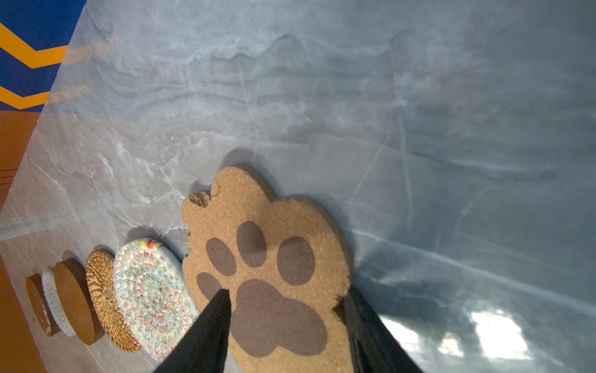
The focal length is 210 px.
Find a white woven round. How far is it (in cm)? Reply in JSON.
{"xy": [48, 281], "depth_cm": 33.2}
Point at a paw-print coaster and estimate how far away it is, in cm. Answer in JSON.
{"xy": [270, 250], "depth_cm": 10.7}
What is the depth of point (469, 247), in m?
0.072
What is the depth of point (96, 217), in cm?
21.6
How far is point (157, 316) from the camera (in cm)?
17.5
